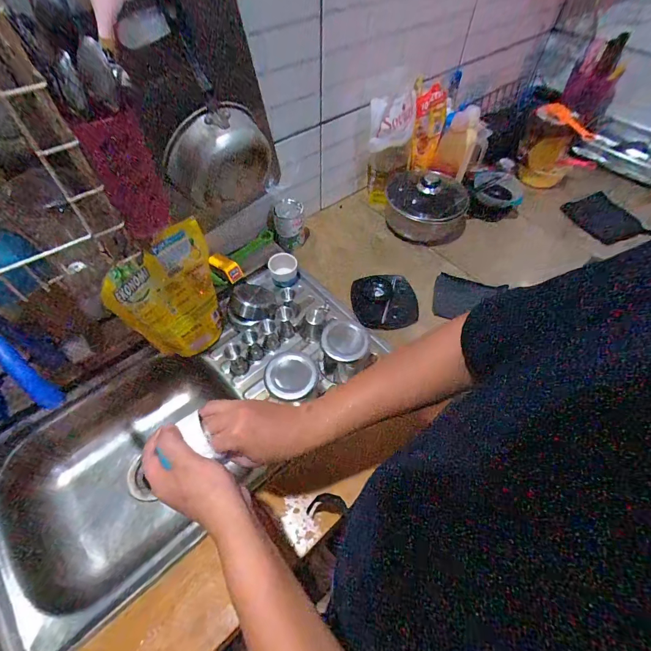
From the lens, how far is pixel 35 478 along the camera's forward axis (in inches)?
25.57

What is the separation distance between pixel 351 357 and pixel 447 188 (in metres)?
0.586

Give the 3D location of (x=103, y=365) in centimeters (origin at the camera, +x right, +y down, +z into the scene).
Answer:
(-45.2, 8.2, 72.0)

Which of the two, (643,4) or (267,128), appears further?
(643,4)

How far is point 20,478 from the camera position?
0.633 metres

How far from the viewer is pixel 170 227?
0.614 m

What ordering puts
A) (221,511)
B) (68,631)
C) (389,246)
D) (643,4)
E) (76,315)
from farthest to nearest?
(643,4) > (389,246) > (76,315) > (68,631) > (221,511)

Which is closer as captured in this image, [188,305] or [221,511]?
[221,511]

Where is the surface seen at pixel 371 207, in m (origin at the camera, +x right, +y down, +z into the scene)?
(0.134, -0.344, 1.025)

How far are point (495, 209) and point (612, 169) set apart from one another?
50.1 centimetres

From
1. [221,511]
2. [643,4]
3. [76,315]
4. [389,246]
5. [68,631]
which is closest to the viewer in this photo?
[221,511]

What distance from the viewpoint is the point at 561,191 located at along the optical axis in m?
1.087

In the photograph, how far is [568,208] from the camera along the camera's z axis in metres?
1.048

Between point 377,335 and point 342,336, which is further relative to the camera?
point 377,335

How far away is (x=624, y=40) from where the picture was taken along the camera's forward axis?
1.054 metres

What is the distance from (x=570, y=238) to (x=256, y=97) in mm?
926

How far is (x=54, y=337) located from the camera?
25.92 inches

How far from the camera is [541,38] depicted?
1.356m

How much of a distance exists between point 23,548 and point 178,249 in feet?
1.823

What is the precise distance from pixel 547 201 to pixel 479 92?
0.441 metres

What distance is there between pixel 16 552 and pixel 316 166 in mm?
984

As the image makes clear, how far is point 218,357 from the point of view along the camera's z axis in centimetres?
75.6

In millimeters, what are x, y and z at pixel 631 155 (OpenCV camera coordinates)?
(1013, -565, 1170)
